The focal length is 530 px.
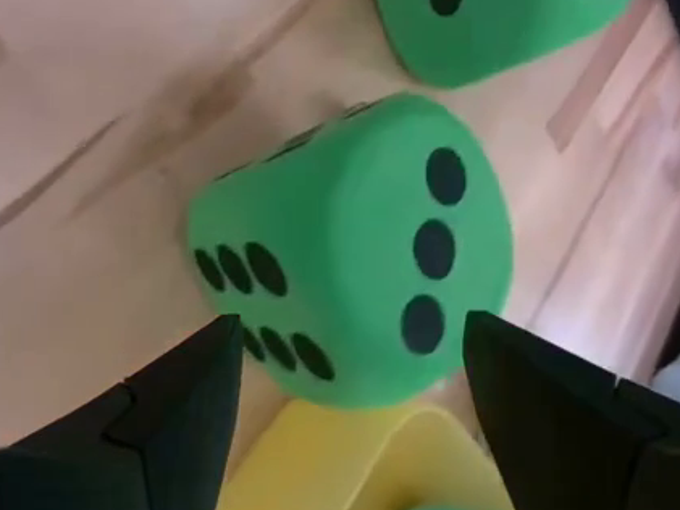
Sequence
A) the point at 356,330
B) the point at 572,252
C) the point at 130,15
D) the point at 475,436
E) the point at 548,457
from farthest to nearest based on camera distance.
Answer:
the point at 572,252 → the point at 475,436 → the point at 130,15 → the point at 356,330 → the point at 548,457

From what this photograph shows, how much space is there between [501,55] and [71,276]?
7.13 inches

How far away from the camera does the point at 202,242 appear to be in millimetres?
168

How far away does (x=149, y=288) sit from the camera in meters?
0.183

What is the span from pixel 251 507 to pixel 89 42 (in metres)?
0.169

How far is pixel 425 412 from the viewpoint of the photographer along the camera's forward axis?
0.173 m

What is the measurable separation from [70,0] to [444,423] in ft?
0.612

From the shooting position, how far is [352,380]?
0.485 ft

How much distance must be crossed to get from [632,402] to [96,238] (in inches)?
6.29

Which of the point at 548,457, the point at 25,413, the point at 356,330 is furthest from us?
the point at 25,413

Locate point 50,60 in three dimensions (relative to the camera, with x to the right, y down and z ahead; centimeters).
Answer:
(-9.3, -6.3, 16.5)

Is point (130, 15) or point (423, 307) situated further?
point (130, 15)

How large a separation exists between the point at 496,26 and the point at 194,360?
184 millimetres

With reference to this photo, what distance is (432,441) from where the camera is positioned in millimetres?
195

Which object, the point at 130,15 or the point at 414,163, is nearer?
the point at 414,163

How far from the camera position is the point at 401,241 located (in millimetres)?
147

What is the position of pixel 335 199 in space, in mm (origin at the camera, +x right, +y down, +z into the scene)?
(-1, -14, 135)

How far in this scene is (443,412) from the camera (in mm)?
171

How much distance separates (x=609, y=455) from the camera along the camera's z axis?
6.5 cm

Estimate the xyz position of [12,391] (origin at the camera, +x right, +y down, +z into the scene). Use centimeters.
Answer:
(-10.2, 4.2, 15.8)

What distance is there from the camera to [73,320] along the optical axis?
0.168 meters

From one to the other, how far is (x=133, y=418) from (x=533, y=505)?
0.203ft
